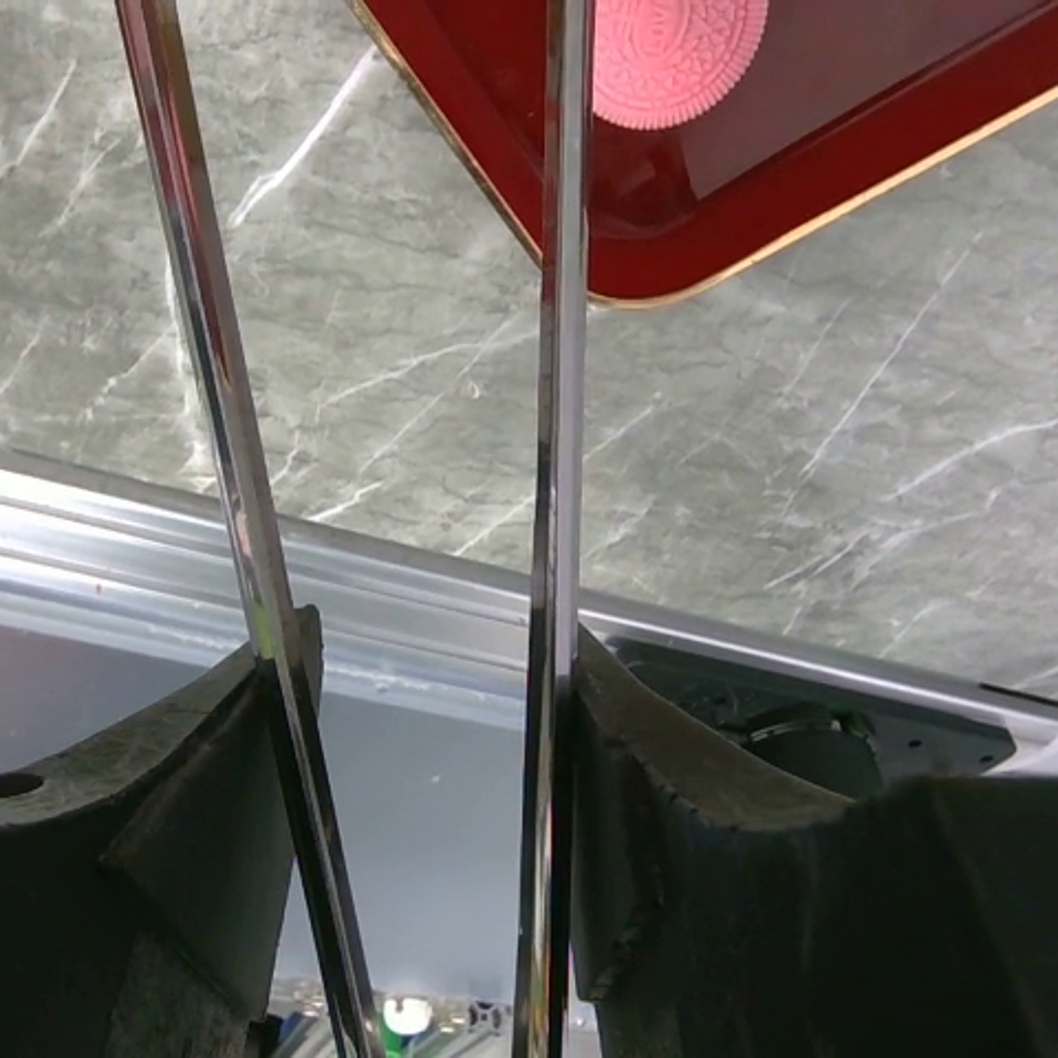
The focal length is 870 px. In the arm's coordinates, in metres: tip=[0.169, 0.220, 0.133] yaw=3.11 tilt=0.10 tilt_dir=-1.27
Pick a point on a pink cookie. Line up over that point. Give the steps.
Pink cookie: at (671, 56)
Where the gripper would land: (458, 274)
Offset right in the picture ≈ 0.046 m
Offset up in the picture ≈ 0.058 m
Picture right, in the arm's axes = (cos(yaw), sin(yaw)) = (cos(3.11), sin(3.11)) = (-1.000, 0.032)
Picture up, in the arm's axes = (-sin(yaw), cos(yaw)) = (-0.032, -1.000)
Move = offset right × picture right + offset up × picture up = 0.046 × (-1.000, 0.032) + 0.058 × (-0.032, -1.000) = (-0.048, -0.057) m
Goal = tip + move = (0.169, 0.220) + (-0.048, -0.057) = (0.121, 0.163) m
Length of the move = √((-0.048)² + (-0.057)²) = 0.075 m
Lined up before the move (within 0.02 m)? 0.075 ≥ 0.02, so no
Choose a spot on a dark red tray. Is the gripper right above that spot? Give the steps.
Dark red tray: at (862, 93)
Where the gripper would land: (458, 274)
Offset right in the picture ≈ 0.094 m
Offset up in the picture ≈ 0.048 m
Picture right, in the arm's axes = (cos(yaw), sin(yaw)) = (cos(3.11), sin(3.11)) = (-1.000, 0.032)
Picture up, in the arm's axes = (-sin(yaw), cos(yaw)) = (-0.032, -1.000)
Move = offset right × picture right + offset up × picture up = 0.094 × (-1.000, 0.032) + 0.048 × (-0.032, -1.000) = (-0.096, -0.045) m
Goal = tip + move = (0.169, 0.220) + (-0.096, -0.045) = (0.073, 0.175) m
Length of the move = √((-0.096)² + (-0.045)²) = 0.106 m
Lined up (within 0.02 m)? 0.106 ≥ 0.02, so no
